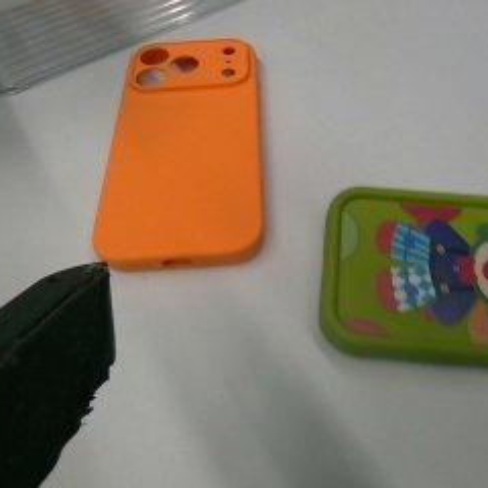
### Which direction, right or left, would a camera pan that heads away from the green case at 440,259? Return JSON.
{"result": "left"}

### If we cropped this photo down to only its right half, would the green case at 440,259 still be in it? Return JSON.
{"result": "yes"}

